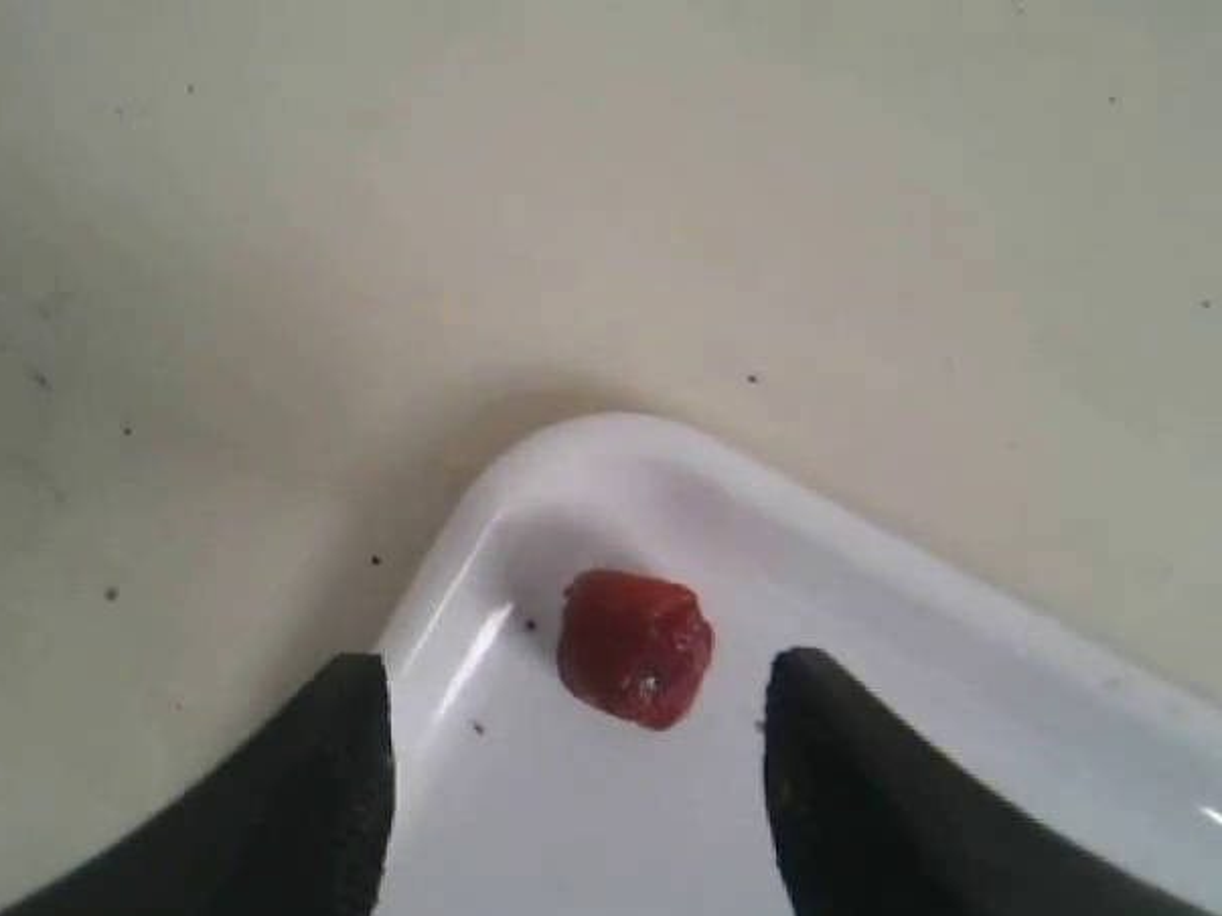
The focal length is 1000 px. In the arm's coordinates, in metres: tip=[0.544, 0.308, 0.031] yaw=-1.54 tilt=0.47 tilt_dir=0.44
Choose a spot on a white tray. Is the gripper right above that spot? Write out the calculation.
White tray: at (570, 840)
Where the gripper would land: (619, 683)
Error right in the image ≈ -0.010 m
Error up in the image ≈ -0.028 m
Image right, in the arm's axes = (cos(yaw), sin(yaw)) = (cos(-1.54), sin(-1.54)) = (0.031, -1.000)
Image up, in the arm's axes = (-sin(yaw), cos(yaw)) = (1.000, 0.031)
Move = error right * image right + error up * image up = -0.010 * (0.031, -1.000) + (-0.028) * (1.000, 0.031) = (-0.028, 0.009) m
Target = tip + move = (0.544, 0.308) + (-0.028, 0.009) = (0.516, 0.317) m
Length of the move = sqrt((-0.028)^2 + 0.009^2) = 0.029 m
Lined up (within 0.02 m)? 0.029 >= 0.02, so no
